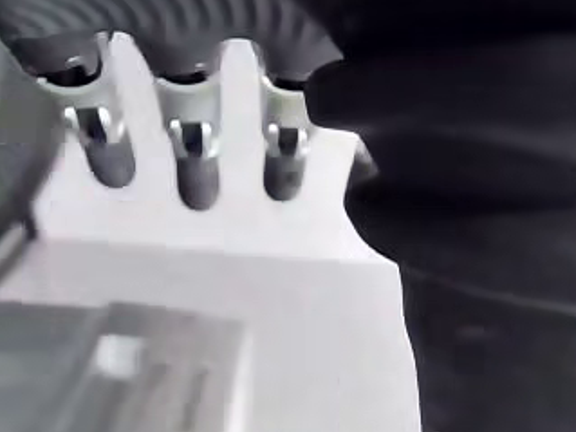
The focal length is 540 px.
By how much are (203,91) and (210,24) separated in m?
0.046

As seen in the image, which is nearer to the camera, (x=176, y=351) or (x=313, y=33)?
(x=313, y=33)

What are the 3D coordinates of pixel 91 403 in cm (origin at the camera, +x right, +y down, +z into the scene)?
(-12.6, 11.9, 32.6)

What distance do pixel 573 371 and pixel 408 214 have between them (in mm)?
34

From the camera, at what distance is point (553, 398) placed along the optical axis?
8.5 cm

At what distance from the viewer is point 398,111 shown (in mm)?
70

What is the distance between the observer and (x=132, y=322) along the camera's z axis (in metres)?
0.400

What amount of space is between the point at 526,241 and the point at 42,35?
0.278ft

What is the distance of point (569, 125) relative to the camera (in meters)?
0.066

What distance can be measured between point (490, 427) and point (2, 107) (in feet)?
1.401

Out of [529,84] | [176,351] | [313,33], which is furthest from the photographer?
[176,351]

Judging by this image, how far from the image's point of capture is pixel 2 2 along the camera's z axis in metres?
0.090

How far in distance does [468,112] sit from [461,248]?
0.067 ft

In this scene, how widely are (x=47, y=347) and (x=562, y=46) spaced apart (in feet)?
1.267

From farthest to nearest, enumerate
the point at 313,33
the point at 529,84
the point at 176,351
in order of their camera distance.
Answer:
1. the point at 176,351
2. the point at 313,33
3. the point at 529,84

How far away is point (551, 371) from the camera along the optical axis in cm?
8.4

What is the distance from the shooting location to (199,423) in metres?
0.319

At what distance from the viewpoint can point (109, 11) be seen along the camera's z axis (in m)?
0.090

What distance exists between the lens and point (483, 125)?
0.220 ft

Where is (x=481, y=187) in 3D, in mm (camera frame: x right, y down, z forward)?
(25, -3, 75)

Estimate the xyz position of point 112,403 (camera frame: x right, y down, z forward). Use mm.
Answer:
(-112, 119, 327)
